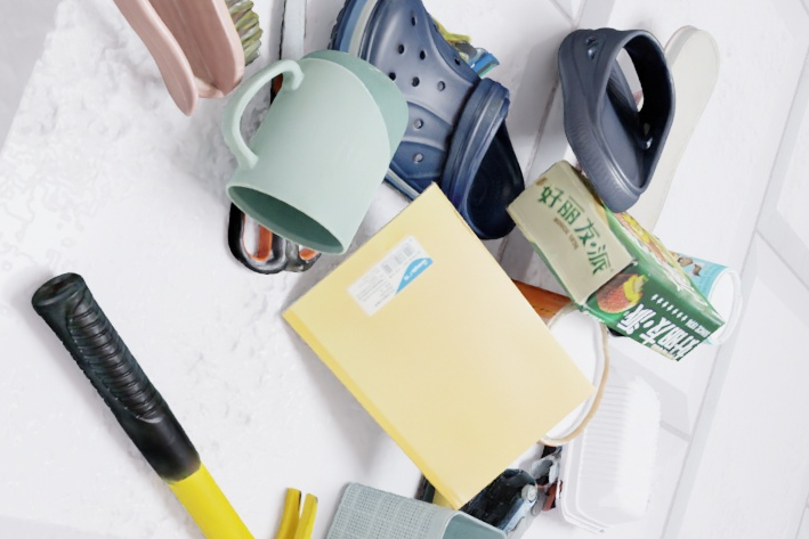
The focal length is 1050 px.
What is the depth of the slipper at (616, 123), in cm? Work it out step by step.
Edges: (607, 28), (625, 211)
Actual size parallel to the image plane ~ 15.2 cm
Size in pixels = sqrt((625 - 607)**2 + (211 - 28)**2) = 184 px
Distance from the camera = focal length * actual size / size in pixels = 1050 * 15.2 / 184 = 86.7 cm
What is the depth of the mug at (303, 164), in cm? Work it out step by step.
Edges: (349, 53), (263, 226)
Actual size parallel to the image plane ~ 12.0 cm
Size in pixels = sqrt((349 - 263)**2 + (226 - 53)**2) = 193 px
Distance from the camera = focal length * actual size / size in pixels = 1050 * 12.0 / 193 = 65.3 cm
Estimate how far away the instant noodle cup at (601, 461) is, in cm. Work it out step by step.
Edges: (621, 372), (595, 532)
Actual size parallel to the image plane ~ 16.3 cm
Size in pixels = sqrt((621 - 595)**2 + (532 - 372)**2) = 162 px
Distance from the camera = focal length * actual size / size in pixels = 1050 * 16.3 / 162 = 105.6 cm
